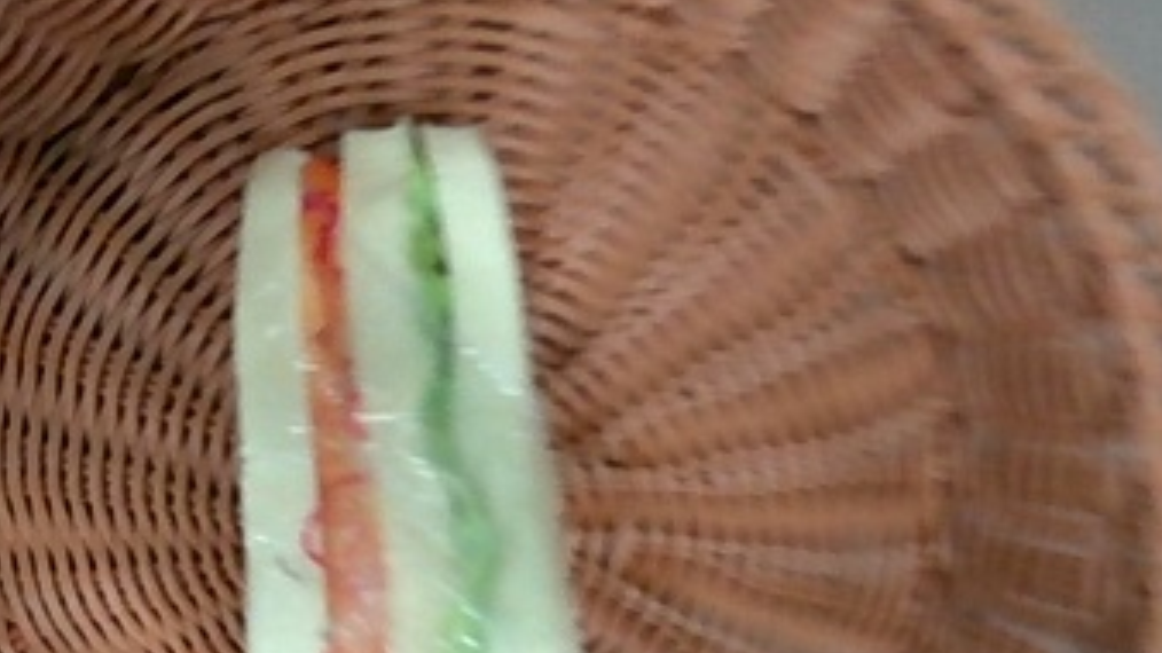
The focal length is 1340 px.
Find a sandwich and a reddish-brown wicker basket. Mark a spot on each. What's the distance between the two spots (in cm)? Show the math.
Sandwich: at (403, 592), depth ≈ 20.7 cm
Reddish-brown wicker basket: at (892, 352), depth ≈ 27.4 cm
Gap across the image ≈ 10.3 cm
Depth gap = 27.4 − 20.7 = 6.7 cm
Straight-line distance = √(gap across the image² + depth gap²) = √(10.3² + 6.7²) = 12.3 cm
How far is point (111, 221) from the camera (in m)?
0.281
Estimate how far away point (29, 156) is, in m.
0.278
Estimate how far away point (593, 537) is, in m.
0.288
